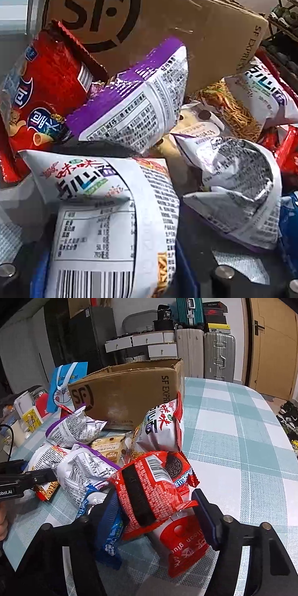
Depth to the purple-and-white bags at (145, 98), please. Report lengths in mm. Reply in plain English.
Maybe 150mm.
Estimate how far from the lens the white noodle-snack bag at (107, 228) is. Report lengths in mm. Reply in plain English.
Close to 93mm.
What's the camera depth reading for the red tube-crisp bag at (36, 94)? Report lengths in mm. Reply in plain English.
173mm, roughly.
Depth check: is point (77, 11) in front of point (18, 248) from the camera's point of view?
no
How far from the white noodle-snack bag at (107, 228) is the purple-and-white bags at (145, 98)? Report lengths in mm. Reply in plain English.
Straight line: 84mm.
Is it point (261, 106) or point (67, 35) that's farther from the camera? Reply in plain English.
Point (261, 106) is the farther one.
